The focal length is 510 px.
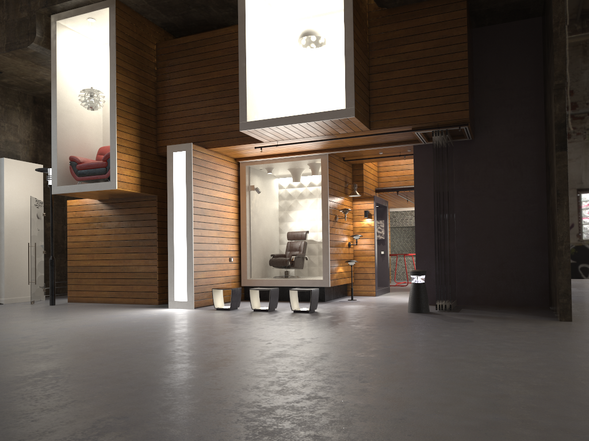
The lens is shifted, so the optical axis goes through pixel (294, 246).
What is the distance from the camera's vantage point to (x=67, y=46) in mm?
10140

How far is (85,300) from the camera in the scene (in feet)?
36.3

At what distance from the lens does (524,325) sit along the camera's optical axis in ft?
21.7

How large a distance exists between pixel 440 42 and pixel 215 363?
6.45 meters

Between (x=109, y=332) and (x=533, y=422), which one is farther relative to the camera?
(x=109, y=332)

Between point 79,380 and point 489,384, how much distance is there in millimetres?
3073

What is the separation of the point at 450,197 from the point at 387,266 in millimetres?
4386

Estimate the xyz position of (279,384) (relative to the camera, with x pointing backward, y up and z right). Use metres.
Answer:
(-3.74, -1.02, -0.11)

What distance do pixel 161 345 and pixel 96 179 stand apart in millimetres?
5343

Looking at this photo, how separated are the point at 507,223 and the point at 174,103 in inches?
266

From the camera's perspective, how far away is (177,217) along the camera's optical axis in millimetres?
9556

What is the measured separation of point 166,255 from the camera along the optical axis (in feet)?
34.7

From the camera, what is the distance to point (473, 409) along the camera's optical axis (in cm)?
306

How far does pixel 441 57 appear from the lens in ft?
26.8

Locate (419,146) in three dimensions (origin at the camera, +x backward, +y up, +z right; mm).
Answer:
(-9693, 1891, 2369)

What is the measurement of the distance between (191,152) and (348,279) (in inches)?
174

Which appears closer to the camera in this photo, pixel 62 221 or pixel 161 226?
pixel 161 226

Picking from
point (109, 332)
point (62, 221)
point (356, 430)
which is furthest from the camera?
point (62, 221)

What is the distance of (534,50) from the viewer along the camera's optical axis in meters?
8.94

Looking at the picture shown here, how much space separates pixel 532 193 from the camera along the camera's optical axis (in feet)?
29.2

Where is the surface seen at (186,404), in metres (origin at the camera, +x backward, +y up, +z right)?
(-3.26, -1.02, -0.69)

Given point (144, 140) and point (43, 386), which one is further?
point (144, 140)

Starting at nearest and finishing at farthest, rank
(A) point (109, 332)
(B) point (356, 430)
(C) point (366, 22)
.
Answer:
(B) point (356, 430) < (A) point (109, 332) < (C) point (366, 22)
